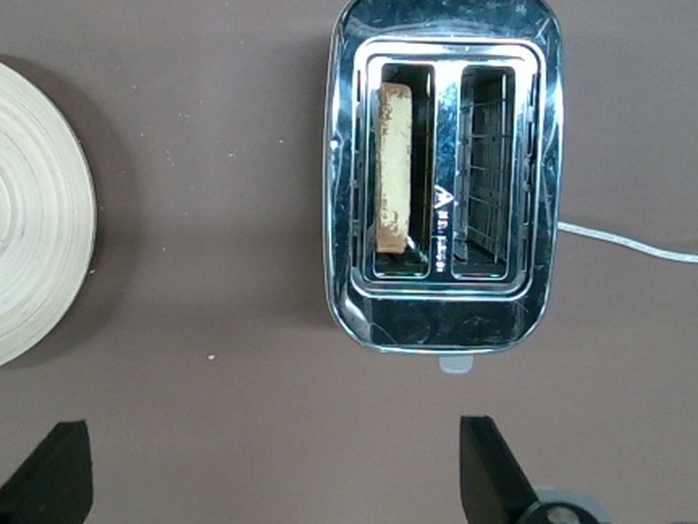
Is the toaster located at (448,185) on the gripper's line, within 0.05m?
no
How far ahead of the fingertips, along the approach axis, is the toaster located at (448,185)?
0.251m
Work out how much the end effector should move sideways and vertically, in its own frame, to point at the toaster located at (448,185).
right by 0.099m; up by 0.042m
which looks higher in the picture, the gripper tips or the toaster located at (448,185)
the toaster located at (448,185)
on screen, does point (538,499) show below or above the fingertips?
below
